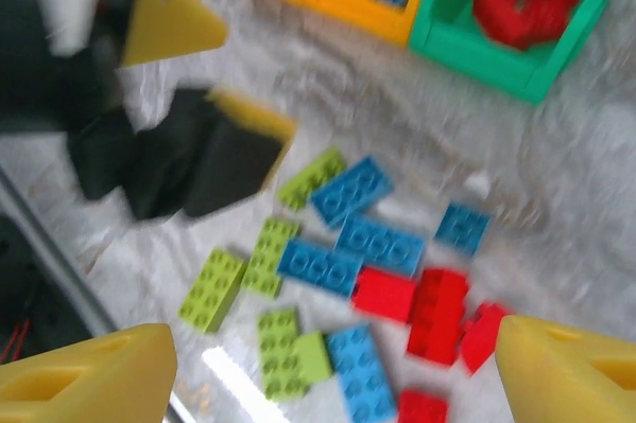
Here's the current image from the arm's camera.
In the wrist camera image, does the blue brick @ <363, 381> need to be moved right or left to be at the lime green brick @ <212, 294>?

left

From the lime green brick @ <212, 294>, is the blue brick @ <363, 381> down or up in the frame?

down

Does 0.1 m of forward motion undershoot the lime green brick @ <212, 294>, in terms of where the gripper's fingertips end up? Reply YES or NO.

YES

